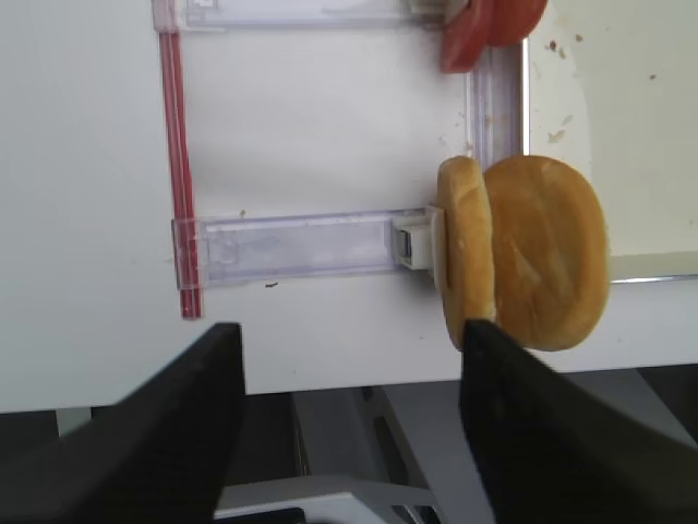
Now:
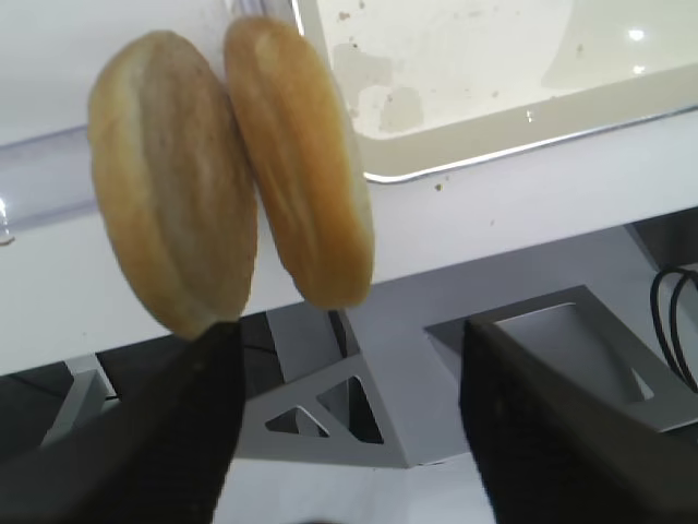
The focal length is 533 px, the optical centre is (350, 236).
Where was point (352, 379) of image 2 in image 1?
[429, 508]
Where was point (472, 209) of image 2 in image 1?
[605, 325]
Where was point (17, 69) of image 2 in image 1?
[330, 169]
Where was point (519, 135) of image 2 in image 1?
[654, 269]
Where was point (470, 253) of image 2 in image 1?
[599, 363]
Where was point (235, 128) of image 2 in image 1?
hidden
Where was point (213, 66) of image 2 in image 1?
hidden
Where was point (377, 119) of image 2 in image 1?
hidden
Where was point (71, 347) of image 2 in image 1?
[282, 381]
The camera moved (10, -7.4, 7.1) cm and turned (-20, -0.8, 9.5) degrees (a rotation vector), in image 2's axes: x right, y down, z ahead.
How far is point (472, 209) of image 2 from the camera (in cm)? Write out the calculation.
Match in image 1: (605, 325)
Lens distortion: small
Without the rotation = (605, 325) rotated by (20, 0.8, -9.5) degrees = (614, 92)
Disparity in x = 614 - 472 = 142 px
Pixels from centre = 614 - 350 = 264 px
Depth = (focal length × move right - pixels from centre × move ahead) / disparity = (533 × 10 - 264 × 7.1) / 142 = (5330 - 1874.4) / 142 = 3455.6 / 142 = 24.3 cm
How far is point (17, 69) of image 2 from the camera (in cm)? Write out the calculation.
Match in image 1: (330, 169)
Lens distortion: small
Without the rotation = (330, 169) rotated by (20, 0.8, -9.5) degrees = (307, -32)
Disparity in x = 307 - 17 = 290 px
Pixels from centre = 307 - 350 = -43 px
Depth = (focal length × move right - pixels from centre × move ahead) / disparity = (533 × 10 - (-43) × 7.1) / 290 = (5330 - (-305.3)) / 290 = 5635.3 / 290 = 19.4 cm
